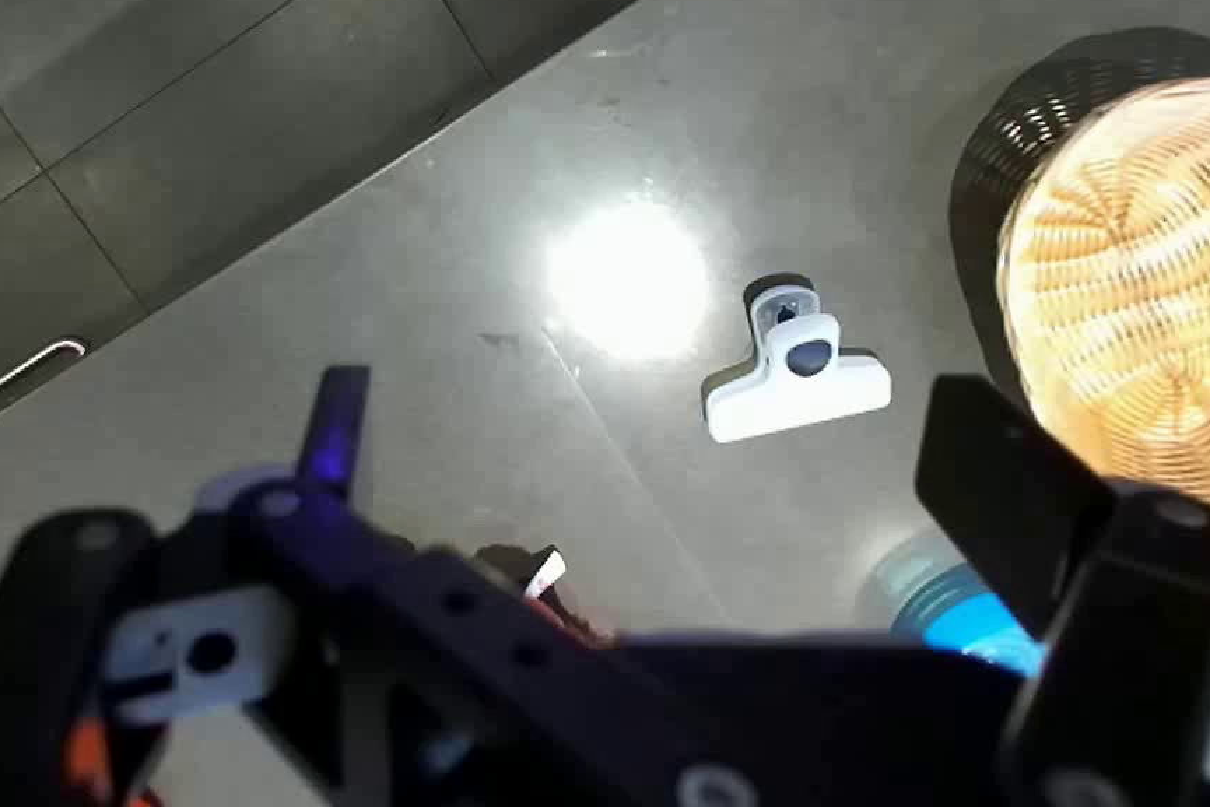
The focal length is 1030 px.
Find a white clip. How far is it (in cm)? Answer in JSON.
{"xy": [795, 399], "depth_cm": 49.8}
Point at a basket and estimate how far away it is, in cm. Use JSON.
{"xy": [1178, 274], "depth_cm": 49.0}
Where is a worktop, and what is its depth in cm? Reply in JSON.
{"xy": [407, 332], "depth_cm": 52.0}
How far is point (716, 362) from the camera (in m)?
0.517
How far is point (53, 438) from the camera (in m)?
0.545
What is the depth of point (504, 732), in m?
0.078
